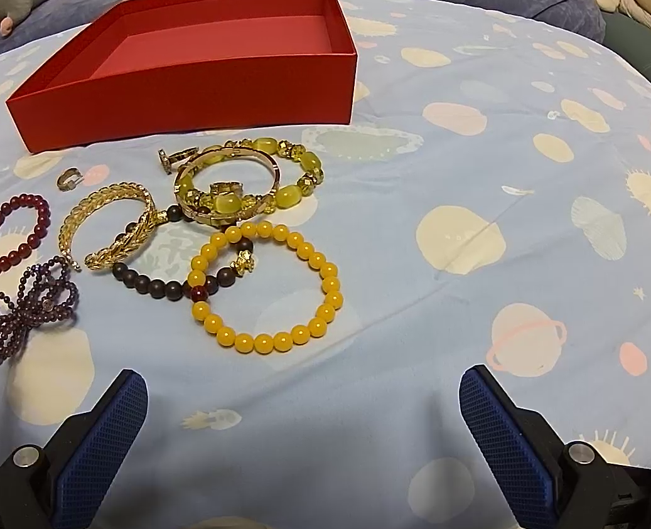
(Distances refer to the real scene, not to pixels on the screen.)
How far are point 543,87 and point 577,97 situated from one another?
4.1 cm

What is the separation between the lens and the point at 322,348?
0.149 metres

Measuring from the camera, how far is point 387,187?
205mm

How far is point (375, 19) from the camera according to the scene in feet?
1.248

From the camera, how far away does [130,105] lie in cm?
20.9

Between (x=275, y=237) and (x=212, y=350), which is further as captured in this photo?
(x=275, y=237)

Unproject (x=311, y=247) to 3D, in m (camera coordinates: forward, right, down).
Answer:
(0.174, -0.006, -0.008)

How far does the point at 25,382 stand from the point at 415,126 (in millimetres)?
266

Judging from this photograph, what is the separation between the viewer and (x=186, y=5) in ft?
1.140

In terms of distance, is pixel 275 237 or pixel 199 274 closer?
pixel 199 274

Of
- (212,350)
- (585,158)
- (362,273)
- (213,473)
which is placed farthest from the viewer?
(585,158)

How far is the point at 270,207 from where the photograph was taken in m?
0.192

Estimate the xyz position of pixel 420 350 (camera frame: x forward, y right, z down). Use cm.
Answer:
(14.9, 3.8, 3.4)

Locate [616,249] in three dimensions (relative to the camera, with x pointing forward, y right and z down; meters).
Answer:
(0.186, 0.175, -0.009)

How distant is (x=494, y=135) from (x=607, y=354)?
0.538 feet

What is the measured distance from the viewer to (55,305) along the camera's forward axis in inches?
5.92

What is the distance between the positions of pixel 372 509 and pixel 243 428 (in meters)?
0.054

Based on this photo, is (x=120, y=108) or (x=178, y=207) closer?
(x=178, y=207)

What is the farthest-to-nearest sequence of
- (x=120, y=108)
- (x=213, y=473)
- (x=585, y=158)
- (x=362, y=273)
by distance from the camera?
(x=585, y=158) → (x=120, y=108) → (x=362, y=273) → (x=213, y=473)

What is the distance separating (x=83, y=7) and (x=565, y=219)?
1141 millimetres

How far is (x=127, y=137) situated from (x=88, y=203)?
0.215 ft

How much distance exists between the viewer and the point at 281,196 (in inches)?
7.56

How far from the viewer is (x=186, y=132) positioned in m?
0.235
